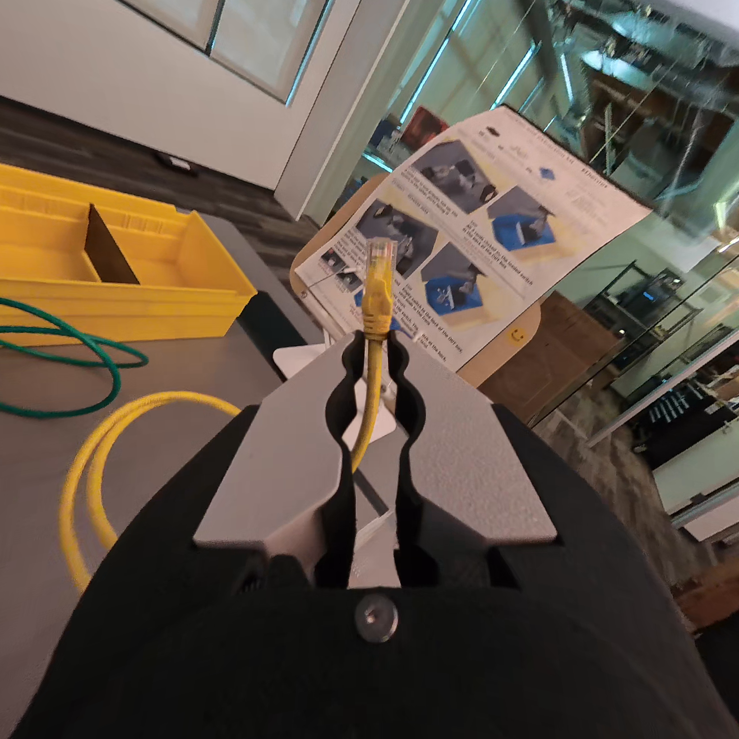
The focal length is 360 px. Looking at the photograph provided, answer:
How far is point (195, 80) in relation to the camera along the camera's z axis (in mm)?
2533

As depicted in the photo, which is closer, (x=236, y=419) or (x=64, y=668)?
(x=64, y=668)

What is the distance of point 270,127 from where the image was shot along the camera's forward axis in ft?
10.167

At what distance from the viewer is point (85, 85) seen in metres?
2.214

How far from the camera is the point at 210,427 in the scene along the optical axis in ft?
1.525

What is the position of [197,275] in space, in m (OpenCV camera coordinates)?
(-0.289, -0.159, 0.621)

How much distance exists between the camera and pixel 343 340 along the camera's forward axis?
127mm

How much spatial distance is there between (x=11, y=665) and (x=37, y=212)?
0.499 metres

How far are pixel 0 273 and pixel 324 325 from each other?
1.279 ft

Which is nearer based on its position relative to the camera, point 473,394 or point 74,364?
point 473,394

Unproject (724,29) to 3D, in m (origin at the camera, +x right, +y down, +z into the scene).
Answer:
(1.853, -1.773, 1.803)

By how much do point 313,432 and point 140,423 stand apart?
412 millimetres

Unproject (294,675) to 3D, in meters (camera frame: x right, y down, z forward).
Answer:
(-0.009, 0.038, 0.046)

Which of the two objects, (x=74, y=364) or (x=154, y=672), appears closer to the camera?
(x=154, y=672)

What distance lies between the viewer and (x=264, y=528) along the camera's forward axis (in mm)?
67

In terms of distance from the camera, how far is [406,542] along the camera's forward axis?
0.437 m

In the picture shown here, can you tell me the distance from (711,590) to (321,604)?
319.3cm

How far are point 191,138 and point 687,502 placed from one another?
5.252 metres

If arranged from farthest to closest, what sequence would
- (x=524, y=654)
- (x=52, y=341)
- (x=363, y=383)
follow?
(x=363, y=383) > (x=52, y=341) > (x=524, y=654)

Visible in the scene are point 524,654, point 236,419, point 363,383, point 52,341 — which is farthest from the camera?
point 363,383

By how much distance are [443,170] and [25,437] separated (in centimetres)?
57.0

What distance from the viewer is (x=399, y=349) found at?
0.398 feet

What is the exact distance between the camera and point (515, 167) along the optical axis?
0.495 meters
